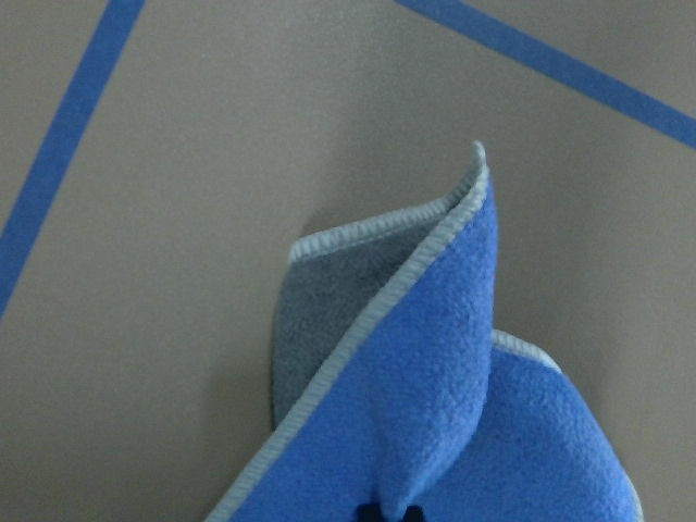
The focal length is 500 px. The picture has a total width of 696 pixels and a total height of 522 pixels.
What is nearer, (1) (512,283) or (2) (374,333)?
(2) (374,333)

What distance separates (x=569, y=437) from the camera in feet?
0.505

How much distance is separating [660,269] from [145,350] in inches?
7.15

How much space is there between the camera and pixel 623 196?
0.181 m

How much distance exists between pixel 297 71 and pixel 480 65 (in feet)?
0.207

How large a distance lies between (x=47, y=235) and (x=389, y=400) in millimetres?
117

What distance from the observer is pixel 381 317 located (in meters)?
0.144

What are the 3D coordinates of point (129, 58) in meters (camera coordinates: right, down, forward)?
(-0.070, -0.064, 0.160)

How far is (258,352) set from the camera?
0.165 meters

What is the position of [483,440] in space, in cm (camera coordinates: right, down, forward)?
(4.0, 5.4, 15.0)

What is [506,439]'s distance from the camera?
15.1cm

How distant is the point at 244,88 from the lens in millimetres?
164

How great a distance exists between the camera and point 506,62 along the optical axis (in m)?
0.175

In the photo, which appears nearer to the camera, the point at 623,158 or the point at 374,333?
the point at 374,333

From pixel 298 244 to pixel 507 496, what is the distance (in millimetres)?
101

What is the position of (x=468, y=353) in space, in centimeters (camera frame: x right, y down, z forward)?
(3.3, 2.6, 14.0)

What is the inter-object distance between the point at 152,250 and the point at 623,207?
0.536 feet

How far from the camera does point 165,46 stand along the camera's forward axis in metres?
0.161

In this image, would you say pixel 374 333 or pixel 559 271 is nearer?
pixel 374 333

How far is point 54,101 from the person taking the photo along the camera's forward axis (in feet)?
0.516

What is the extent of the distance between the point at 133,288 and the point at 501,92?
140 mm
